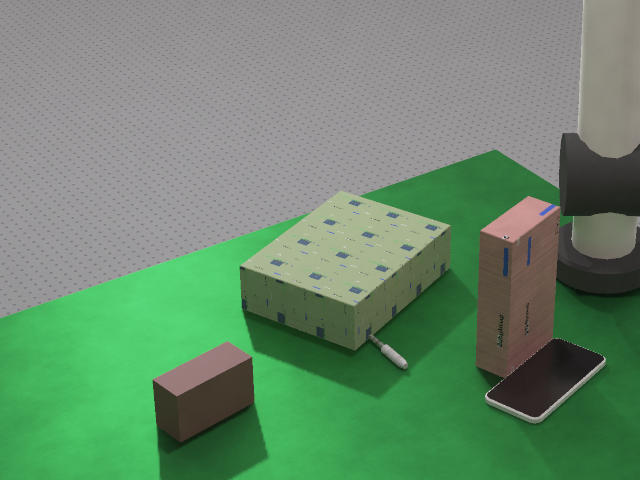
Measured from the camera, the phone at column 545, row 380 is 6.0 feet away.
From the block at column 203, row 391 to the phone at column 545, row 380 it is 1.2 feet.
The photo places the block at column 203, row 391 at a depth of 5.8 feet.
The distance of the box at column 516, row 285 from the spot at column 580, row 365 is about 0.4 feet.
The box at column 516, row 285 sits 5.9 feet from the camera.
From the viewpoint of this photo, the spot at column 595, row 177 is 6.4 feet away.
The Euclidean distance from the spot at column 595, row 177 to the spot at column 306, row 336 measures 1.3 feet.
